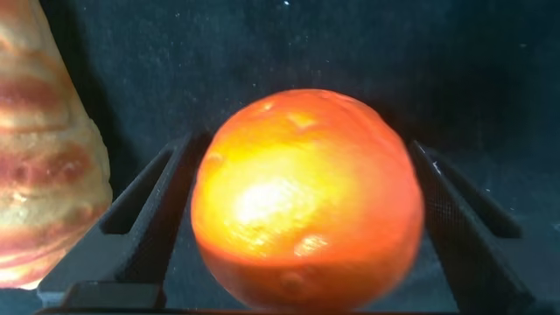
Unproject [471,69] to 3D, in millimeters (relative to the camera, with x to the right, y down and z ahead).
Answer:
(75, -35, 109)

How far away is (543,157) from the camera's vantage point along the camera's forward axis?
0.413 feet

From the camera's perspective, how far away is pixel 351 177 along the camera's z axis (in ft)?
0.226

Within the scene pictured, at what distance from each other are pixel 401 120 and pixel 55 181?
13.8 centimetres

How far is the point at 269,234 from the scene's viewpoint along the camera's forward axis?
69 mm

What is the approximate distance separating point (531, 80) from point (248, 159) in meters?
0.117

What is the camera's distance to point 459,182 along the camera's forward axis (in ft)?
0.314

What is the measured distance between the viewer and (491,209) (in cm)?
8.6

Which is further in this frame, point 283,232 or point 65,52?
point 65,52

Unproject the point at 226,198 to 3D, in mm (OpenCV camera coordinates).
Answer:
(-13, 10, 74)

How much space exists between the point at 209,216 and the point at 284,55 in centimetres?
6.8

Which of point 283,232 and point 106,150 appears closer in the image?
point 283,232

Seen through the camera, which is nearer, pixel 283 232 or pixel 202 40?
pixel 283 232

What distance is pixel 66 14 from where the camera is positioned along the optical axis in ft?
0.342

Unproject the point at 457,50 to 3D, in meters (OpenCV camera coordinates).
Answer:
(0.067, -0.042, 0.106)

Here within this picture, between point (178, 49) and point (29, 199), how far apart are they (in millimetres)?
76

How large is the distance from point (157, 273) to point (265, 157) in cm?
5.2

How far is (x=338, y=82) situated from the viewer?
0.113 metres

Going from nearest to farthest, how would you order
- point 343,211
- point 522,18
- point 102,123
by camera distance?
point 343,211 < point 522,18 < point 102,123

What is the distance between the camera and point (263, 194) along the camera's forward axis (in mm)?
70

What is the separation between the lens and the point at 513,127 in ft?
0.390

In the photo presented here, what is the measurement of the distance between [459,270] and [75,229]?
0.140m

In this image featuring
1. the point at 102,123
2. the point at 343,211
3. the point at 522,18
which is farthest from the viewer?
the point at 102,123
